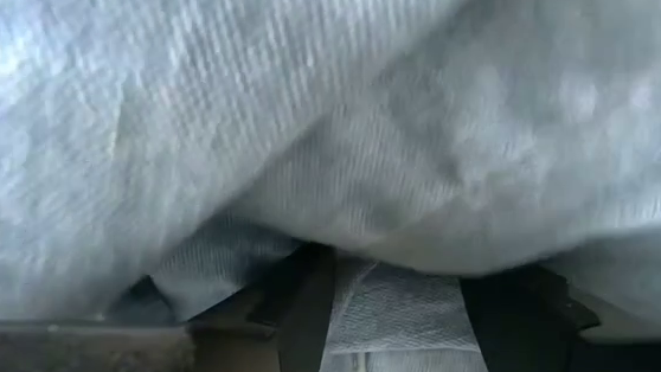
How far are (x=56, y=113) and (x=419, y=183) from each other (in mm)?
54

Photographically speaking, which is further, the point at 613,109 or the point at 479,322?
the point at 479,322

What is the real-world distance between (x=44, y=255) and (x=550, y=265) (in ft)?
0.298

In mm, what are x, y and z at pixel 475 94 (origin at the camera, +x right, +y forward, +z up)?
(22, 57, 14)

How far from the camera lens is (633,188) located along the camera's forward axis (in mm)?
61

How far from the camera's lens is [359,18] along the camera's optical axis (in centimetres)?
4.8

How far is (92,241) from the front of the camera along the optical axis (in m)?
0.063

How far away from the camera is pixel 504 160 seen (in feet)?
0.194

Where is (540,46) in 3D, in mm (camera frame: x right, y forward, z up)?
(30, 53, 20)

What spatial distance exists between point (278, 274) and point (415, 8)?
0.055 metres

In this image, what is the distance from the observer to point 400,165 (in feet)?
0.205

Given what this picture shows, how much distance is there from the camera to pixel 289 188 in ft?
0.223

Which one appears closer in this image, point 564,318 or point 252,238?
point 564,318

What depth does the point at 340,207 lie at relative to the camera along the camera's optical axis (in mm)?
68

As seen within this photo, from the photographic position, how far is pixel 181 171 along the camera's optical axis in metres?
0.059

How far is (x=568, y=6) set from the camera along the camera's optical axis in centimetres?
5.1

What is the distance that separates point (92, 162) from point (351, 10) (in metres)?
0.043

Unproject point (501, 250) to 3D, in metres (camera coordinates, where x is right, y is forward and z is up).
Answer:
(0.033, 0.071, -0.012)

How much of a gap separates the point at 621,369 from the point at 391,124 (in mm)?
44

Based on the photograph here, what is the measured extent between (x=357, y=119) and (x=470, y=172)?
0.020 metres
